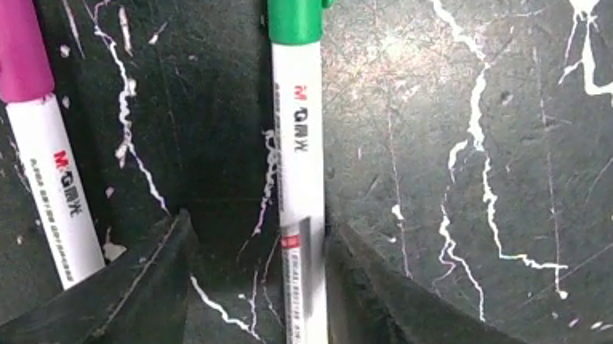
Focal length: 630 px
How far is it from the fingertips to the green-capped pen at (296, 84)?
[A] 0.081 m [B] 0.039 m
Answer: [B] 0.039 m
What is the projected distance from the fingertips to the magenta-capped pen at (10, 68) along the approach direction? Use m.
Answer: 0.007 m
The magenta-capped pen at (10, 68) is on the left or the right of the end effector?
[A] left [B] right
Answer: [A] left
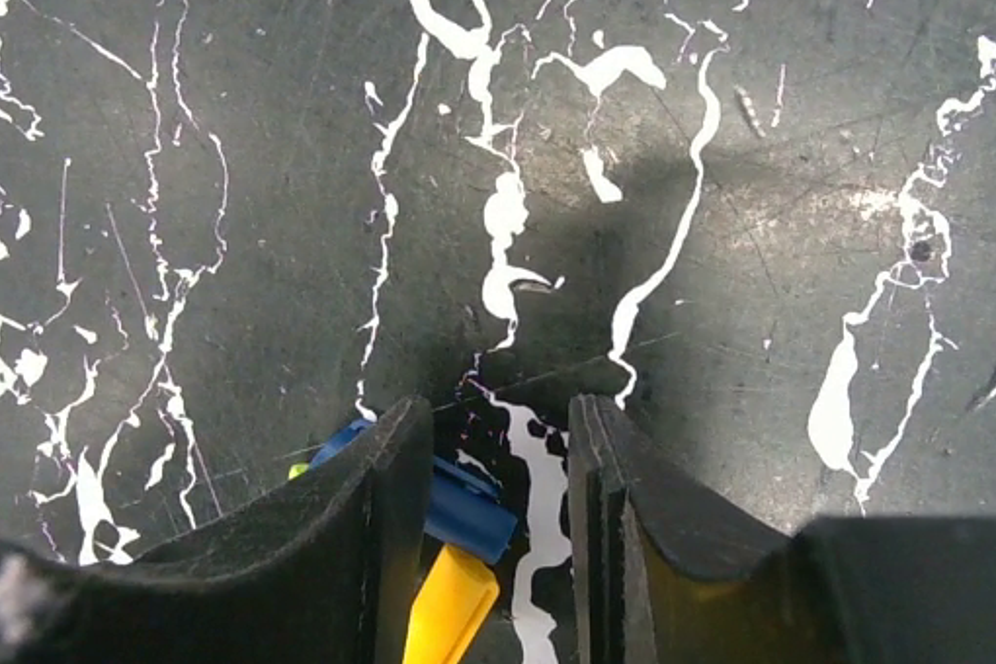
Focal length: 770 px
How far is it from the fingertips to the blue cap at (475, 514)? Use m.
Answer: 0.022 m
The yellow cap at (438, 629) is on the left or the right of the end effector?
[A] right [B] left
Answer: [B] left
